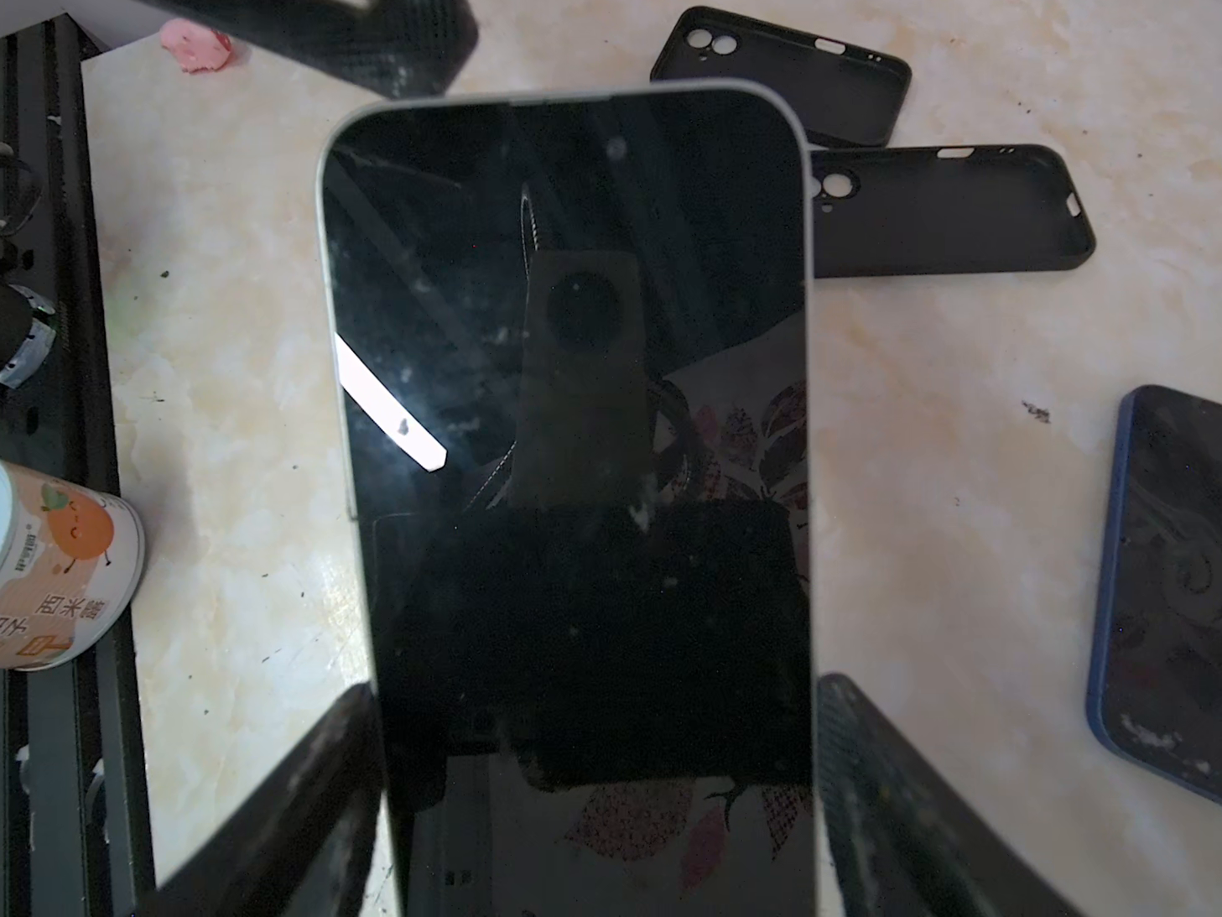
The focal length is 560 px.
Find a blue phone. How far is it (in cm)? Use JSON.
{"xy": [1212, 607], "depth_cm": 21.3}
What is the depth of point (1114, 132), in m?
0.319
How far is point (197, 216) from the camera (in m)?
0.353
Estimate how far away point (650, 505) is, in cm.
8.8
